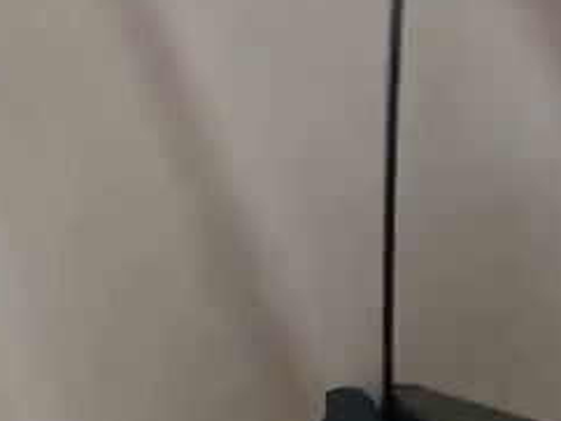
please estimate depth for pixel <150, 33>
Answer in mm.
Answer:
around 122 mm
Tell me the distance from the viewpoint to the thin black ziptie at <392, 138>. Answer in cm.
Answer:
around 11.1 cm
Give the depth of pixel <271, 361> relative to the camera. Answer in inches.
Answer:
around 4.5 in
